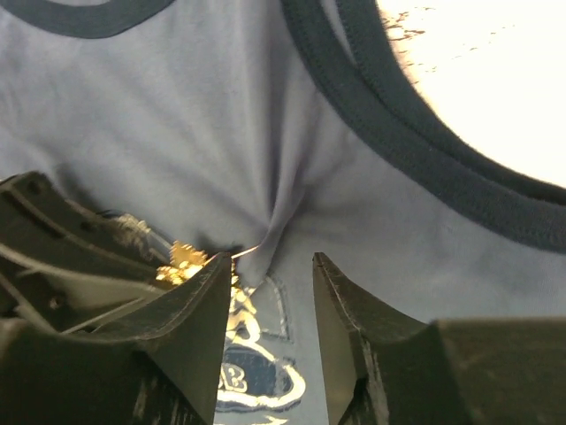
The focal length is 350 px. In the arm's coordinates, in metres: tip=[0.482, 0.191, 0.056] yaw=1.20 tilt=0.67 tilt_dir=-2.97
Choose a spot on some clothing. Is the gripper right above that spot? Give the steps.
Clothing: pixel (244, 123)
Where the gripper would land: (296, 235)
Error right in the picture ≈ -0.024 m
Error up in the picture ≈ 0.055 m
Picture right, in the arm's axes = (cos(yaw), sin(yaw)) = (cos(1.20), sin(1.20)) = (0.362, 0.932)
Picture up, in the arm's axes = (-sin(yaw), cos(yaw)) = (-0.932, 0.362)
Move = error right × picture right + error up × picture up = -0.024 × (0.362, 0.932) + 0.055 × (-0.932, 0.362) = (-0.060, -0.002) m
Goal = tip + move = (0.482, 0.191) + (-0.060, -0.002) = (0.422, 0.189) m
Length of the move = √((-0.060)² + (-0.002)²) = 0.060 m
Lined up (within 0.02 m)? 0.060 ≥ 0.02, so no
